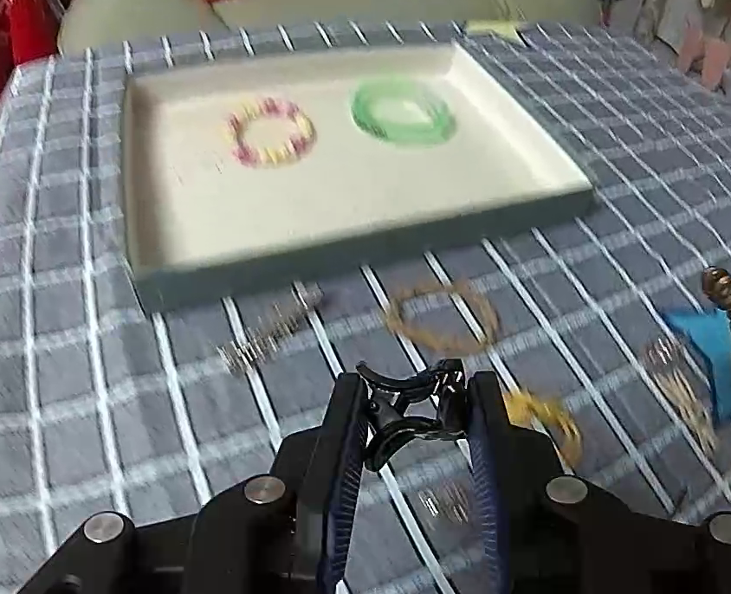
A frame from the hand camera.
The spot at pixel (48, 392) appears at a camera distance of 233 millimeters.
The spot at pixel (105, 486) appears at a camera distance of 210 millimeters.
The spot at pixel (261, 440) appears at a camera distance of 233 millimeters.
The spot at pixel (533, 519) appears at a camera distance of 73 millimeters.
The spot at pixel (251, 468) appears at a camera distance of 223 millimeters.
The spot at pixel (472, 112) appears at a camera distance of 419 millimeters.
